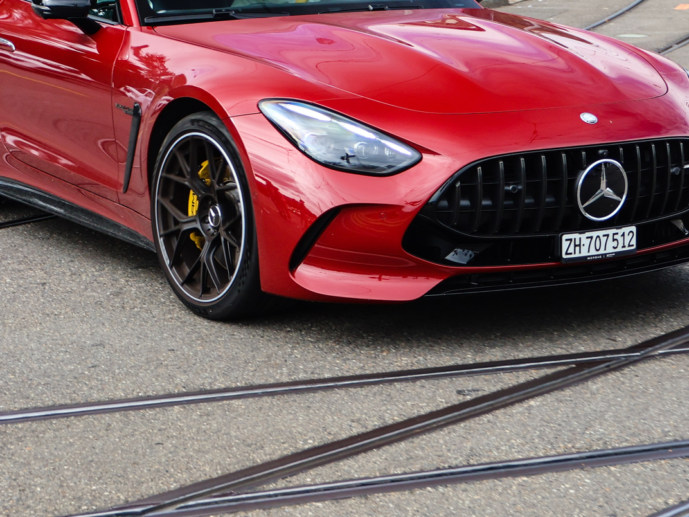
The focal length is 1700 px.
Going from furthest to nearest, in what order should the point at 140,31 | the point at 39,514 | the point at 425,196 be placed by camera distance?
the point at 140,31, the point at 425,196, the point at 39,514

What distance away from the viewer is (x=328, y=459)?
14.3ft

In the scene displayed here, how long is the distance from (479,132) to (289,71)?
28.0 inches

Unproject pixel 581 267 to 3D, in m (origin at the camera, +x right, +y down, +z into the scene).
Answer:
(0.75, 0.03, 5.37)

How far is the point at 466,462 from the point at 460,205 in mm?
1079

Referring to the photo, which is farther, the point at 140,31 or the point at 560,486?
the point at 140,31

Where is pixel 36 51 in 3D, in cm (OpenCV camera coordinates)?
(-122, -82, 672)

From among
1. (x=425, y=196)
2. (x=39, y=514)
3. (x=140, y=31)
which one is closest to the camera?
(x=39, y=514)

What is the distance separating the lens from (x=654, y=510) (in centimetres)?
396

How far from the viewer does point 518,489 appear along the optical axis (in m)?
4.13

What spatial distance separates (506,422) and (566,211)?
3.00ft

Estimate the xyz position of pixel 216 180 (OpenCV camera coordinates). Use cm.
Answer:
(-42, -26, 561)

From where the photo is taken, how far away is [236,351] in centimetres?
538

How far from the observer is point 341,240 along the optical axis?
5.23 m

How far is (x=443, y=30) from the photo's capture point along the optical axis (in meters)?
6.12

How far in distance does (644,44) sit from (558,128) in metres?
9.24

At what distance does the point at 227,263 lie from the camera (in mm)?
5616

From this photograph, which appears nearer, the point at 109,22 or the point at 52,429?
the point at 52,429

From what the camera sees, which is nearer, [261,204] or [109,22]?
[261,204]

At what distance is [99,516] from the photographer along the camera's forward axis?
13.2 ft

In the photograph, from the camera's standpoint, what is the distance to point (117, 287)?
6.29m

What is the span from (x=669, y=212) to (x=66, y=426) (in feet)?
6.83

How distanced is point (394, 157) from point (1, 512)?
1.73m
